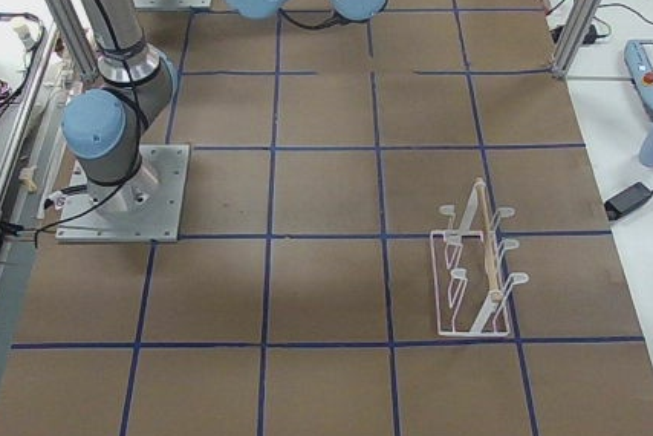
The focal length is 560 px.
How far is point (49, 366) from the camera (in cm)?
104.0
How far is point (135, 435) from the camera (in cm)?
97.9
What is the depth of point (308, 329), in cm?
107.7
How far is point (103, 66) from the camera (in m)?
1.06
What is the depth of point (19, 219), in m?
2.16
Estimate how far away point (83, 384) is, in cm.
102.8
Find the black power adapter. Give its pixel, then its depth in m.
(632, 196), 1.291 m
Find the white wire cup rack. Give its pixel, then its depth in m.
(473, 286), 1.113 m
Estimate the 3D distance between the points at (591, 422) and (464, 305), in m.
0.30
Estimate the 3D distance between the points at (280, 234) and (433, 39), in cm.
71.7
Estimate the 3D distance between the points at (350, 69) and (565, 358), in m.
0.86
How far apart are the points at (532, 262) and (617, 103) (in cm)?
61.7
